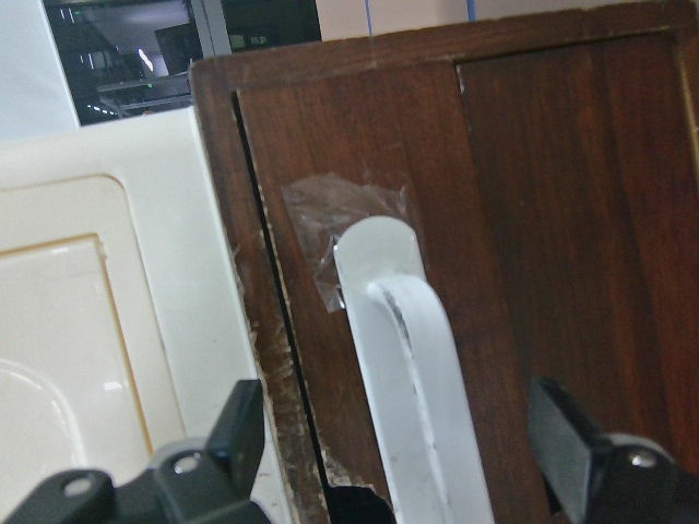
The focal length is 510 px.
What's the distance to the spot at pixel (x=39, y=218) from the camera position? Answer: 0.165 m
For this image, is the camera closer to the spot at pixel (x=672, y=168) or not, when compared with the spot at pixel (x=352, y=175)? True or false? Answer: false
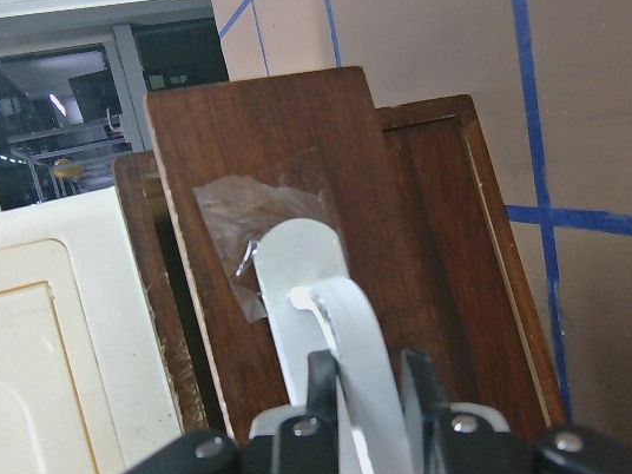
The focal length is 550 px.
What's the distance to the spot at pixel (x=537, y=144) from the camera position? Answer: 0.280 m
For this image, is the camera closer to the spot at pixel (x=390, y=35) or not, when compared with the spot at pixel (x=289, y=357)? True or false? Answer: false
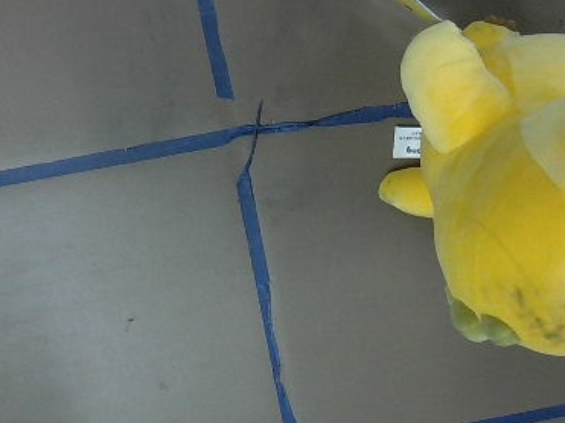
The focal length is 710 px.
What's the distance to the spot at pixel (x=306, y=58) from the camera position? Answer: 0.450 m
